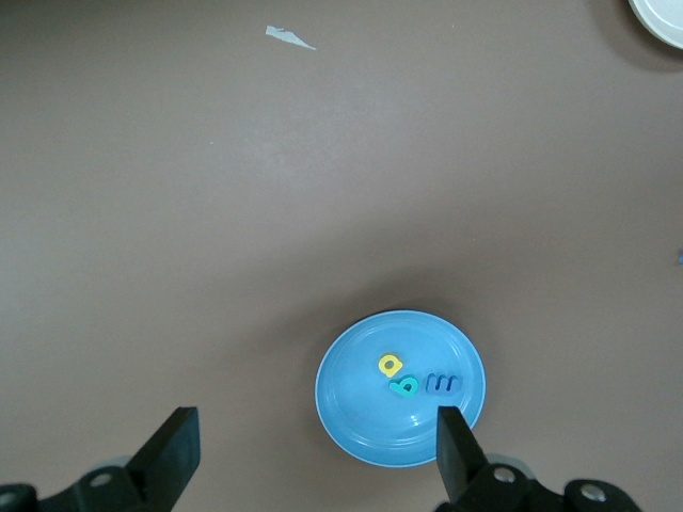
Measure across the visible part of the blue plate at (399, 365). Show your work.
True size ≈ 19.4 cm
Edges: (336, 441), (461, 333)
Apparent size = √((461 − 336)² + (441 − 333)²) = 165 px
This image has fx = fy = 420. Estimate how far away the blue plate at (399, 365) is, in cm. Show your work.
Distance = focal length × true size ÷ apparent size = 420 × 19.4 ÷ 165 = 49.4 cm
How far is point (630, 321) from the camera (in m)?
0.49
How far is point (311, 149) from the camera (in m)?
0.45
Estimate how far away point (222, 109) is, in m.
0.44
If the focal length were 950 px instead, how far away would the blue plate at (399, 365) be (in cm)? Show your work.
Distance = focal length × true size ÷ apparent size = 950 × 19.4 ÷ 165 = 111.7 cm
